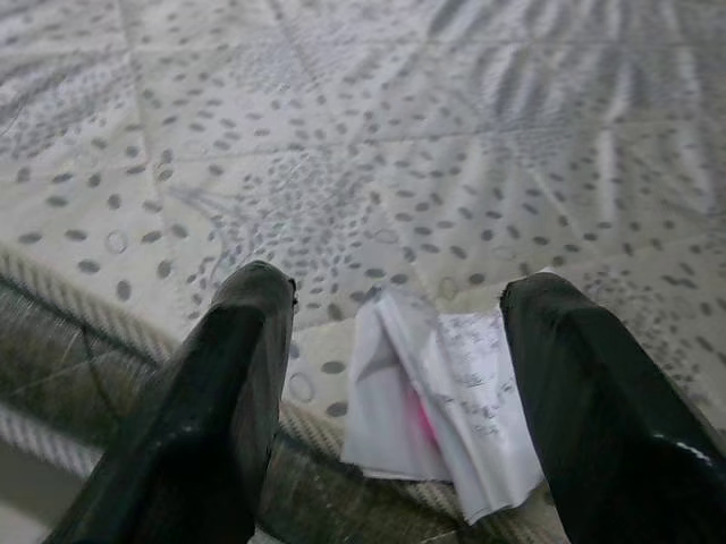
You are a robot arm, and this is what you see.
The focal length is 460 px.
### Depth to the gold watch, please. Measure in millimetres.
Gold watch not visible

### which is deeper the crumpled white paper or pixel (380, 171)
Pixel (380, 171)

